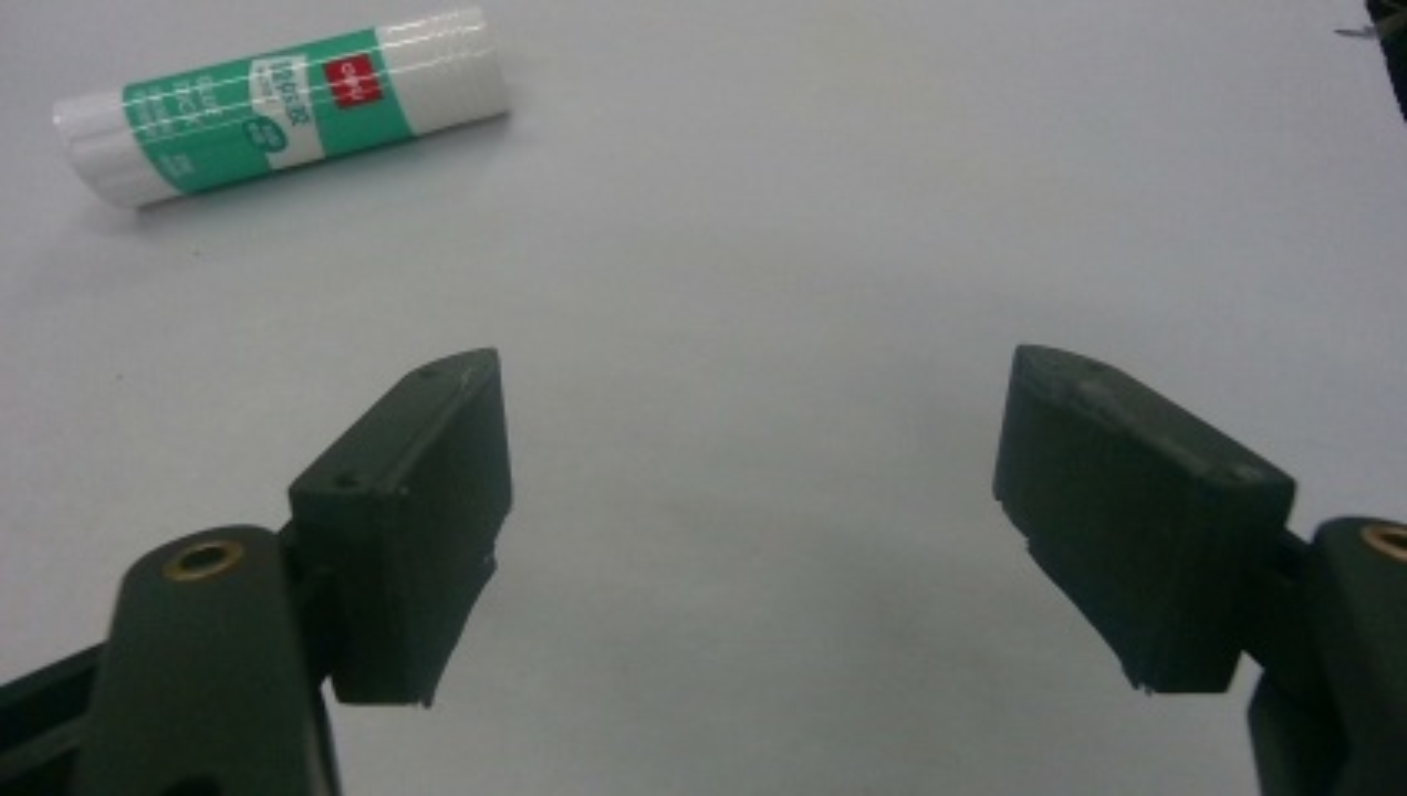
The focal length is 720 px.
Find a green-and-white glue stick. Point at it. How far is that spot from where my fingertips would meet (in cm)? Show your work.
Where the fingertips would meet: at (759, 439), depth ≈ 11.2 cm
Green-and-white glue stick: at (273, 104), depth ≈ 16.2 cm
Ahead = object depth − fingertip depth = 16.2 − 11.2 = 5.0 cm
Right of the fingertips ≈ -10.6 cm
Down from the fingertips ≈ -7.3 cm
Straight-line distance = √(ahead² + right² + down²) = √(5.0² + (-10.6)² + (-7.3)²) = 13.8 cm
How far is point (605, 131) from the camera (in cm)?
18.5
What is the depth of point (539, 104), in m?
0.191
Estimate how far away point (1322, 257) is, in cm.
15.7
